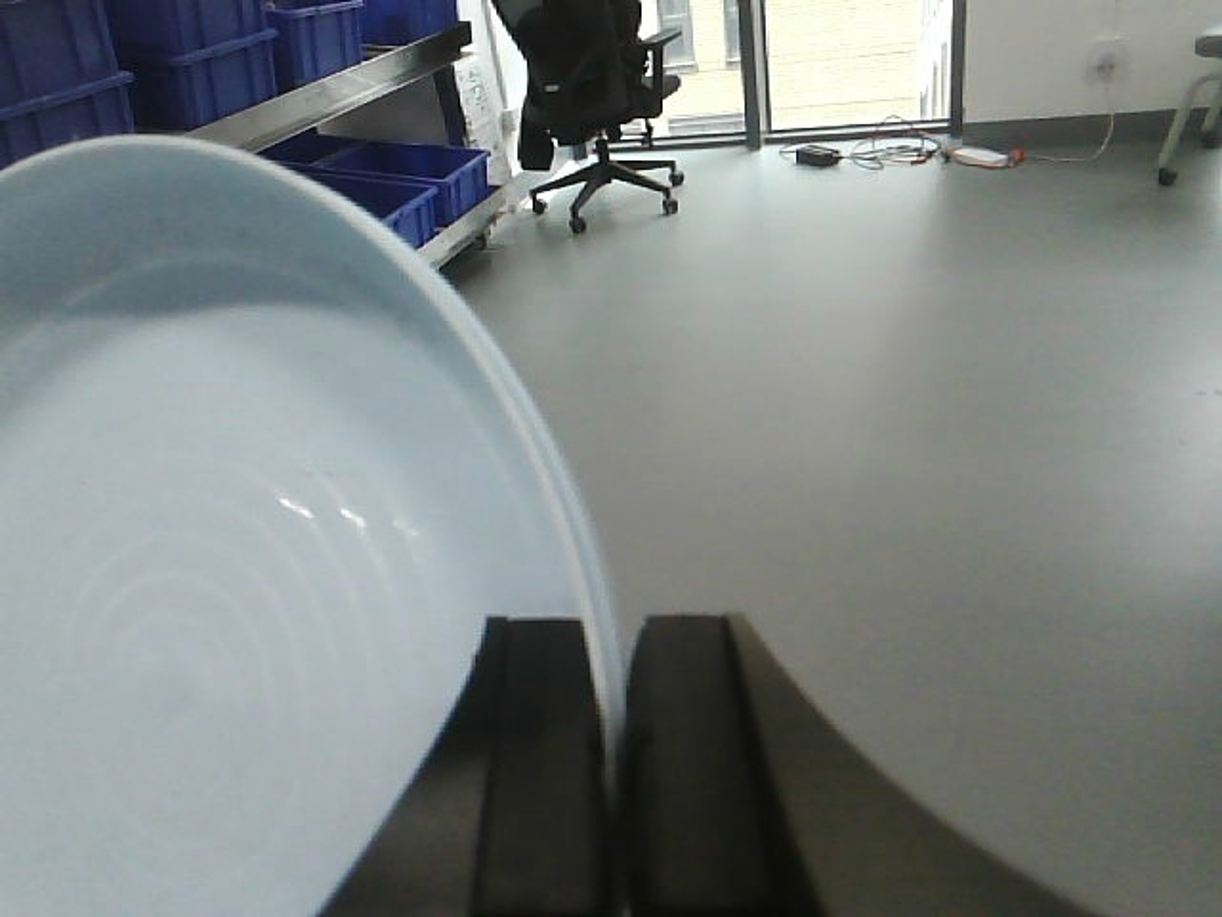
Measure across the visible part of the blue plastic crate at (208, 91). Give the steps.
Physical size ≈ 14.7 cm
Opposite edges: (199, 50), (215, 119)
Apparent size = √((215 - 199)² + (119 - 50)²) = 71 px
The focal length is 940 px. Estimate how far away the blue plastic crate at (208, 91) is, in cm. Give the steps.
Depth = focal length · physical size / apparent size = 940 · 14.7 / 71 = 194.6 cm
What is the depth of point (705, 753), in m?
0.088
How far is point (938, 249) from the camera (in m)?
2.752
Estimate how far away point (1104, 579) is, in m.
1.492
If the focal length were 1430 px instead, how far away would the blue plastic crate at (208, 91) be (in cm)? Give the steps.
Depth = focal length · physical size / apparent size = 1430 · 14.7 / 71 = 296.1 cm
